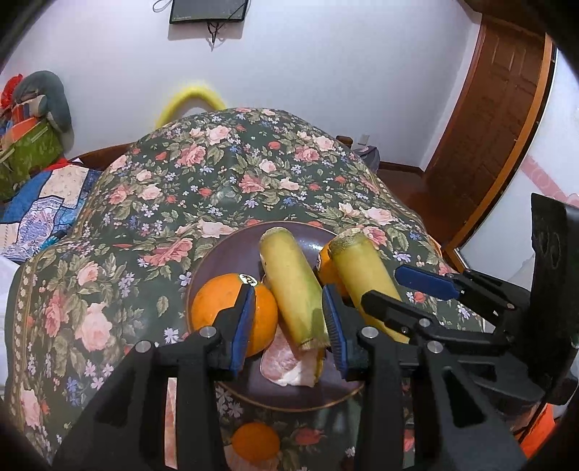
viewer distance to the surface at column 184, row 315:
0.17 m
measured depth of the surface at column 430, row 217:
1.53 m
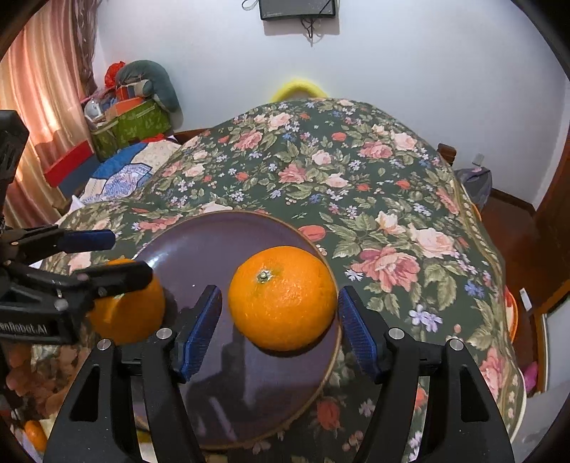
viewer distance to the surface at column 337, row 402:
0.10 m
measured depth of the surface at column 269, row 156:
0.36 m
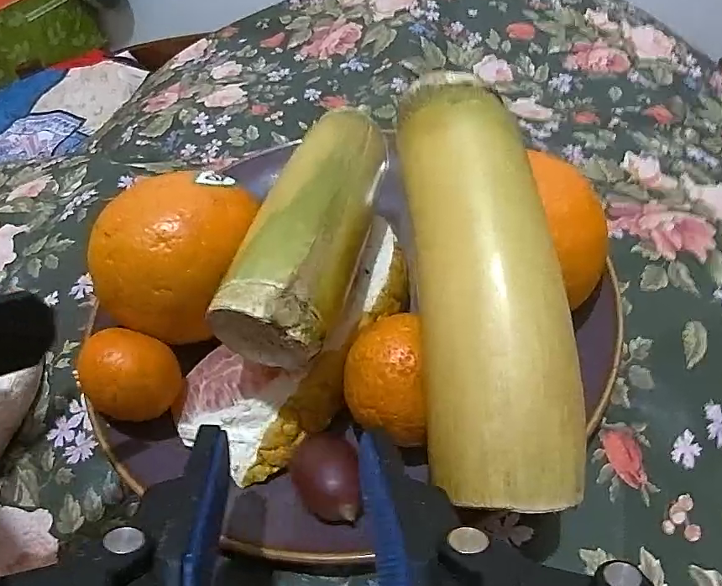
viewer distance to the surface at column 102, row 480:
0.15 m
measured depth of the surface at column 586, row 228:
0.15 m
